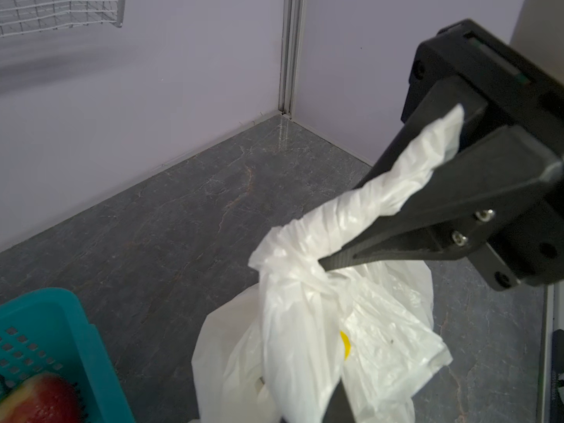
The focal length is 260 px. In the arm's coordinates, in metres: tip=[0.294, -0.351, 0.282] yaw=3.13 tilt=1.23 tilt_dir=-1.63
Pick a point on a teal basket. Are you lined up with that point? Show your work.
Teal basket: at (31, 336)
Where the gripper would land, going straight down: (309, 375)
Error right in the image ≈ -0.245 m
Error up in the image ≈ 0.078 m
Image right, in the arm's axes = (cos(yaw), sin(yaw)) = (cos(3.13), sin(3.13)) = (-1.000, 0.012)
Image up, in the arm's axes = (-sin(yaw), cos(yaw)) = (-0.012, -1.000)
Move = error right · image right + error up · image up = -0.245 · (-1.000, 0.012) + 0.078 · (-0.012, -1.000) = (0.244, -0.081) m
New position = tip + move = (0.294, -0.351) + (0.244, -0.081) = (0.538, -0.432) m
Distance to move = √(0.244² + (-0.081)²) = 0.257 m
Lined up (within 0.02 m)? 0.257 ≥ 0.02, so no
